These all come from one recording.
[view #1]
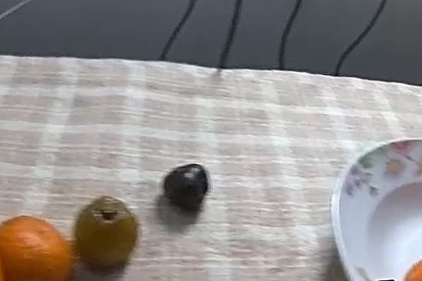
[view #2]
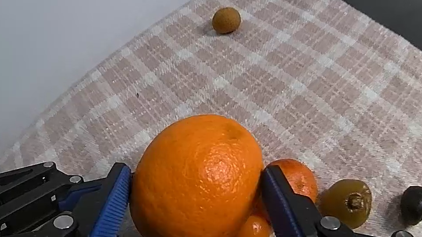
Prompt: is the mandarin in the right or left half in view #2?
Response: right

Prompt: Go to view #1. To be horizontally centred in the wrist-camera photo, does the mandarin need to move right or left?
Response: right

